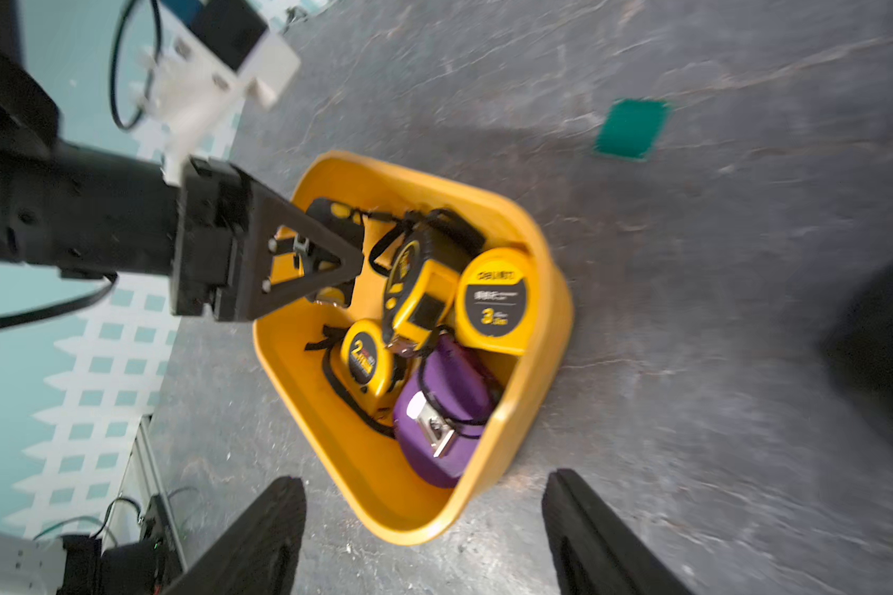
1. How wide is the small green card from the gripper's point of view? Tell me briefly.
The small green card is roughly 3 centimetres across.
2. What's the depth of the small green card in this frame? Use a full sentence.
The estimated depth of the small green card from the camera is 19 centimetres.
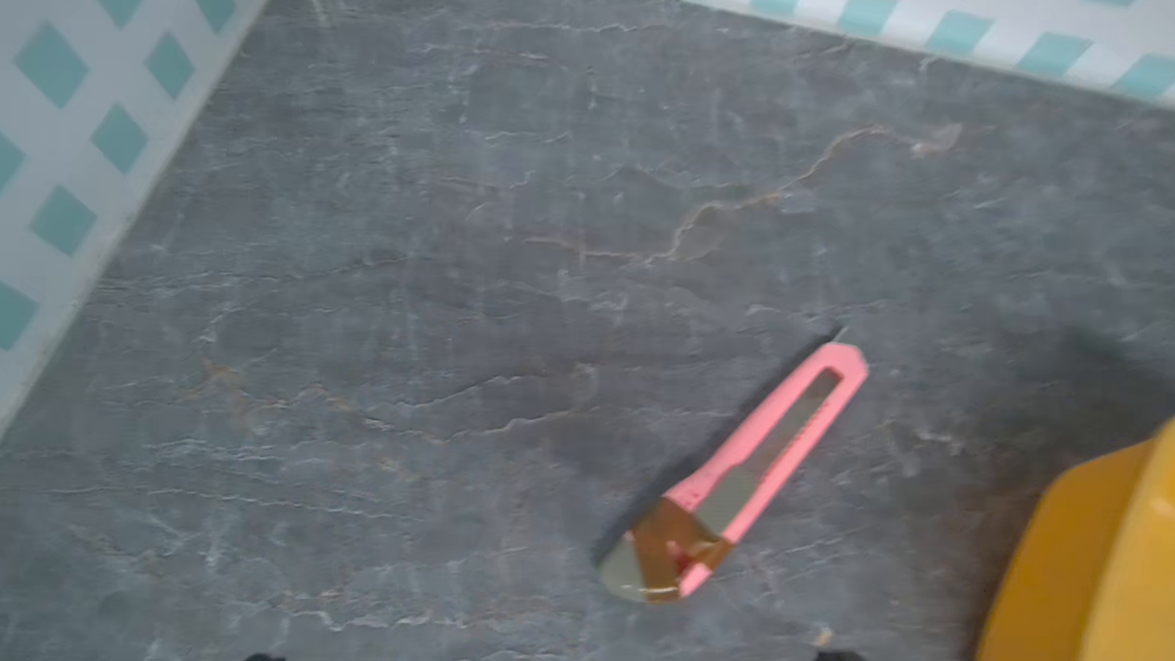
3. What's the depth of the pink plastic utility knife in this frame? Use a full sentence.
The estimated depth of the pink plastic utility knife from the camera is 23 centimetres.
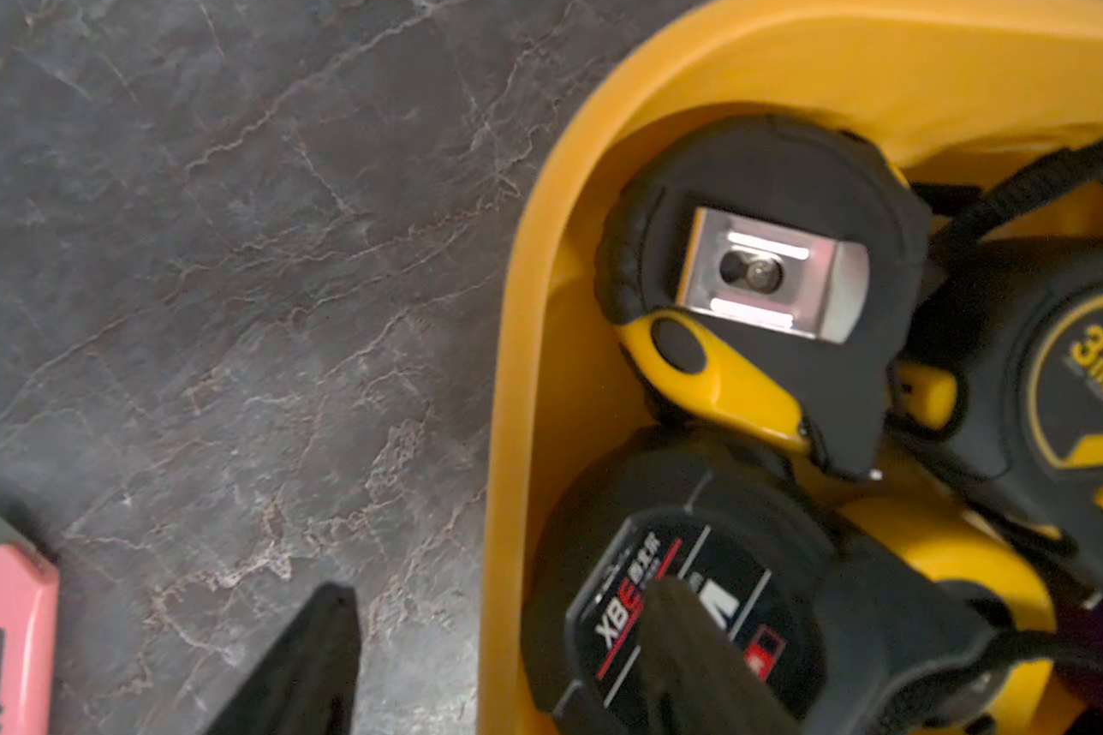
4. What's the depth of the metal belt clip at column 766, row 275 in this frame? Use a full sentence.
The estimated depth of the metal belt clip at column 766, row 275 from the camera is 11 centimetres.
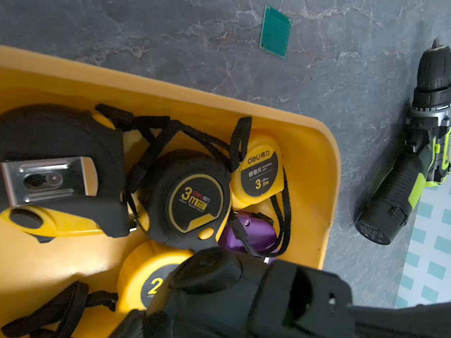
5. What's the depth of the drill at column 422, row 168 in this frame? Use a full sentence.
The estimated depth of the drill at column 422, row 168 from the camera is 34 centimetres.
